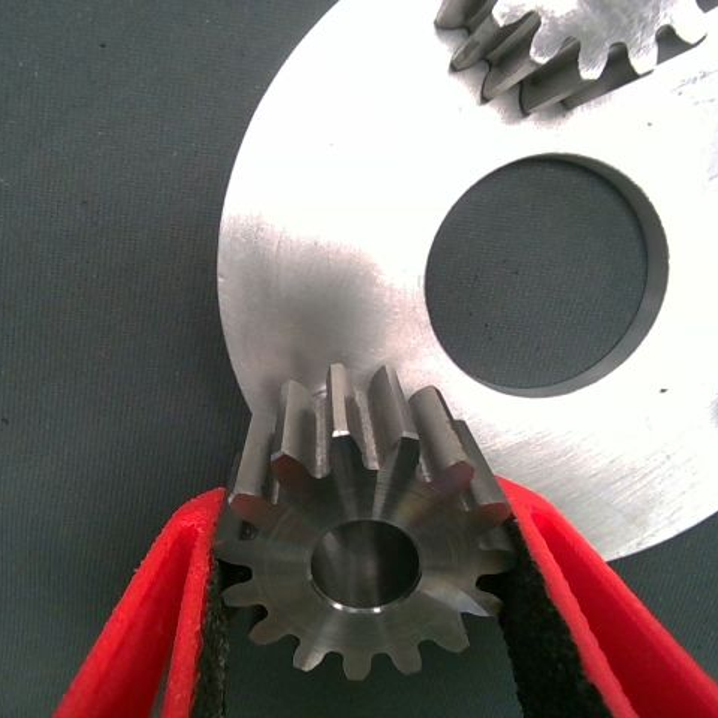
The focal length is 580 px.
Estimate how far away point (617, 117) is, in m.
0.111
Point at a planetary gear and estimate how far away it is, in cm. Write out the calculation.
Pixel: (364, 519)
Edges: (229, 490), (510, 558)
Size in the image = sqrt((510 - 229)**2 + (558 - 490)**2) = 289 px
Real size ~ 3.9 cm
Depth = focal length * real size / size in the image = 580 * 3.9 / 289 = 7.8 cm
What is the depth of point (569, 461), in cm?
12.9
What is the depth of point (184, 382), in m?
0.132
